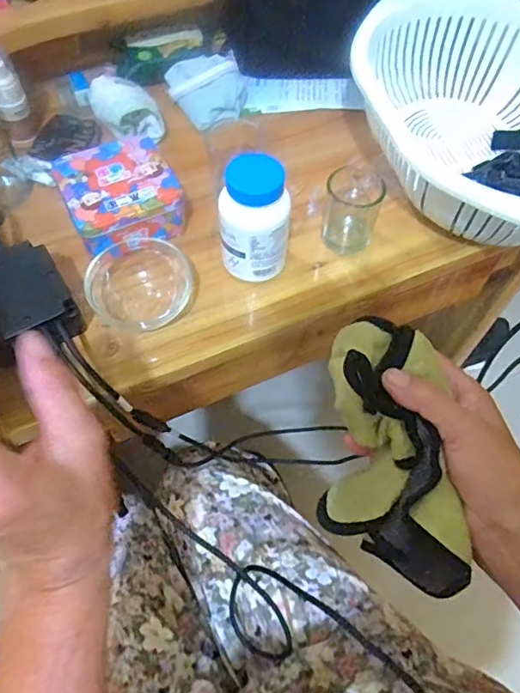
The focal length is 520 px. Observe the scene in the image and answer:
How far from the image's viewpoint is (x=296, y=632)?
50.0 cm

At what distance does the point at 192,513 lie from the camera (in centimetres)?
55.8

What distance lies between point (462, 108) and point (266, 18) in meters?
0.25

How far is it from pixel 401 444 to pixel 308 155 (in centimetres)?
36.7

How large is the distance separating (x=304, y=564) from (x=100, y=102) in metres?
0.52

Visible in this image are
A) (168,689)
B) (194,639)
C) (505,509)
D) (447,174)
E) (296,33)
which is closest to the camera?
(505,509)

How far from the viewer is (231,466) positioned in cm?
59.3

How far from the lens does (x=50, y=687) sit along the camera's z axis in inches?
10.35

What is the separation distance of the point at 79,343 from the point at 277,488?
361mm

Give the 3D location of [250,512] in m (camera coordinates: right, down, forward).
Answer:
(-0.010, 0.171, 0.552)

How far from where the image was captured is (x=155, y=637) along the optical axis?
0.50 m

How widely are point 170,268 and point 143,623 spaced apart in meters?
0.33

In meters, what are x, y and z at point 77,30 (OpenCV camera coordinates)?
(-0.196, -0.340, 0.539)

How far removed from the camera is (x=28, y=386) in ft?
0.85

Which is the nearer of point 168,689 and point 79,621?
point 79,621

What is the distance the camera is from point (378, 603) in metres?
0.52

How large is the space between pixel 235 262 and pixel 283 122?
244 mm

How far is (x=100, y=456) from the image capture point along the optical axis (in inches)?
10.63

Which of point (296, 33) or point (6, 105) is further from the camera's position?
point (296, 33)

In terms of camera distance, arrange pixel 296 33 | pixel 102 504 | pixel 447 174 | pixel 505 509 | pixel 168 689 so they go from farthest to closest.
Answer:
pixel 296 33 > pixel 168 689 > pixel 447 174 > pixel 505 509 > pixel 102 504

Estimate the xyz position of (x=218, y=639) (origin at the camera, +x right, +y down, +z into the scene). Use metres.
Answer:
(-0.042, 0.299, 0.555)

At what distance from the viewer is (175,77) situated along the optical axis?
0.59m
